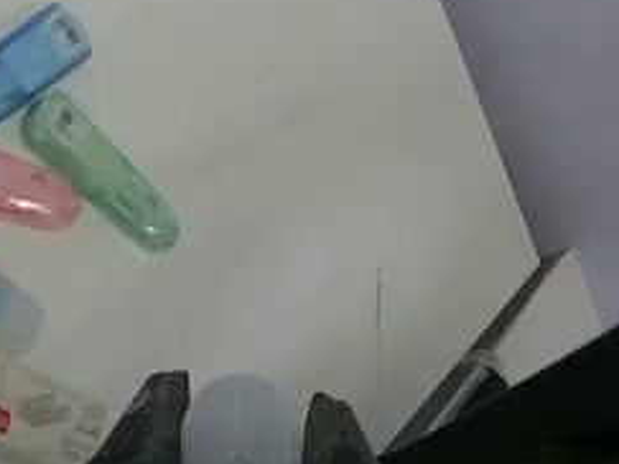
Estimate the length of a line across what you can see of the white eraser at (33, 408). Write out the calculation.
Physical size: about 3.2 cm
Edge pixels: (15, 462), (44, 378)
Size in pixels = sqrt((44 - 15)^2 + (462 - 378)^2) = 89 px
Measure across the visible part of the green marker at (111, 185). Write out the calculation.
Physical size: about 8.5 cm
Edge pixels: (33, 107), (172, 246)
Size in pixels = sqrt((172 - 33)^2 + (246 - 107)^2) = 197 px
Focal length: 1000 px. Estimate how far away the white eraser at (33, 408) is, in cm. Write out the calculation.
Distance = focal length * physical size / size in pixels = 1000 * 3.2 / 89 = 36.0 cm
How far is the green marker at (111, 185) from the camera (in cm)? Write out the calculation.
Distance = focal length * physical size / size in pixels = 1000 * 8.5 / 197 = 43.1 cm
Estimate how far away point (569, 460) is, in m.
0.16
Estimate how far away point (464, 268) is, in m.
0.67
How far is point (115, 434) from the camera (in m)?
0.12
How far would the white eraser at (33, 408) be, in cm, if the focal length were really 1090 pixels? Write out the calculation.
Distance = focal length * physical size / size in pixels = 1090 * 3.2 / 89 = 39.2 cm
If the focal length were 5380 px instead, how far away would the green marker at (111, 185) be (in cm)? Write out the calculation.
Distance = focal length * physical size / size in pixels = 5380 * 8.5 / 197 = 232.1 cm
